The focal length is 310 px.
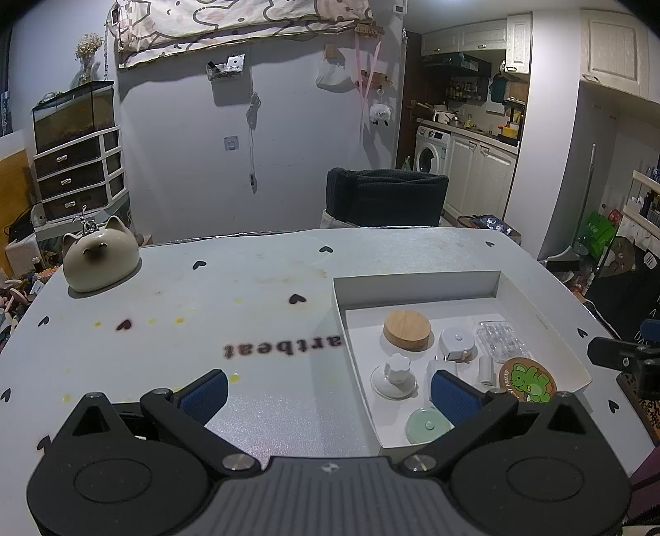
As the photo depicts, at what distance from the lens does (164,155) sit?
0.99 m

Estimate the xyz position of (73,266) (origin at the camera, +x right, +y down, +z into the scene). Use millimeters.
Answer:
(-482, -66, 429)

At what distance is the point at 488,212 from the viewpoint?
2027 millimetres

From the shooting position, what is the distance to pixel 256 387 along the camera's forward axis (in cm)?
34.7

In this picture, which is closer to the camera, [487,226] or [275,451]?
[275,451]

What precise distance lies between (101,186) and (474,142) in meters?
2.44

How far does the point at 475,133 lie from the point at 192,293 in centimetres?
246.6

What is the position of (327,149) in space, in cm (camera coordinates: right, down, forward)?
(-0.6, -60.1, 111.3)

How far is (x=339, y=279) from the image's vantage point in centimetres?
44.7

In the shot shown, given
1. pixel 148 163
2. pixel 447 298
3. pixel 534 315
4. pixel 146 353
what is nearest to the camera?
pixel 146 353

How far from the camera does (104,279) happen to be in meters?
0.47

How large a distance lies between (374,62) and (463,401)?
4.059 ft

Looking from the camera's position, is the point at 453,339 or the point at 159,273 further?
the point at 159,273

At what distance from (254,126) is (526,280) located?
1040 millimetres

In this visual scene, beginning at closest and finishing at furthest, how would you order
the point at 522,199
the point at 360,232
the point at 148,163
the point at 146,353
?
the point at 146,353 < the point at 360,232 < the point at 148,163 < the point at 522,199

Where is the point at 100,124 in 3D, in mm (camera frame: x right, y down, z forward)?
(-803, -622, 719)

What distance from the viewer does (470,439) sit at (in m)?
0.07

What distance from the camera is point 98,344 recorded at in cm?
37.5

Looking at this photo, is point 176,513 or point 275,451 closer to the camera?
point 176,513

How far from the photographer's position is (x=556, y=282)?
56.9 cm

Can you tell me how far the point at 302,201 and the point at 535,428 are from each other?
49.36 inches

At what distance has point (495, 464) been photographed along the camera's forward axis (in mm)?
54

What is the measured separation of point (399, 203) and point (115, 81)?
3.849ft
